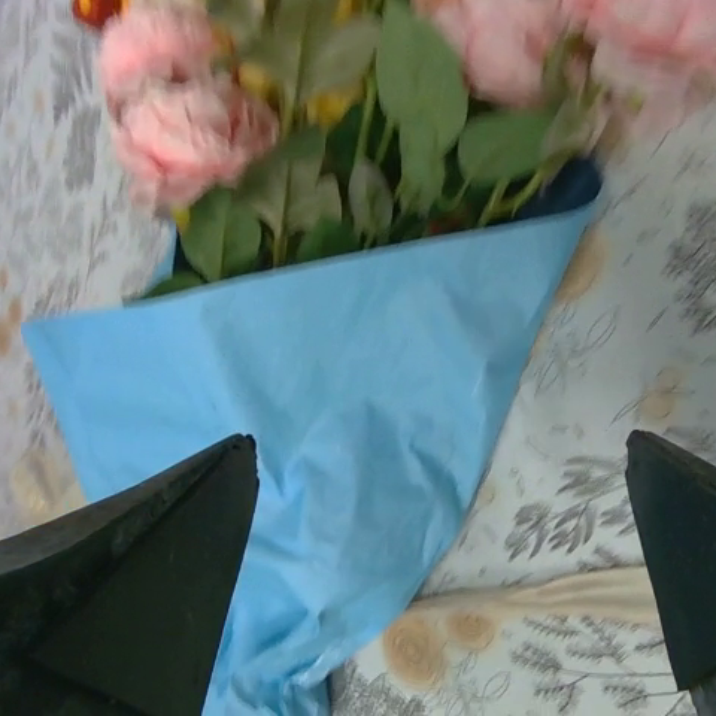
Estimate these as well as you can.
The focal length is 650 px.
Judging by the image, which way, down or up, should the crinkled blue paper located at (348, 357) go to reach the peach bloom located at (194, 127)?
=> Up.
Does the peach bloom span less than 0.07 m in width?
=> Yes.
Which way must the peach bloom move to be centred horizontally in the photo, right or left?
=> Right.
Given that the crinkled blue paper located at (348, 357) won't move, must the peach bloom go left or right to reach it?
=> Right.
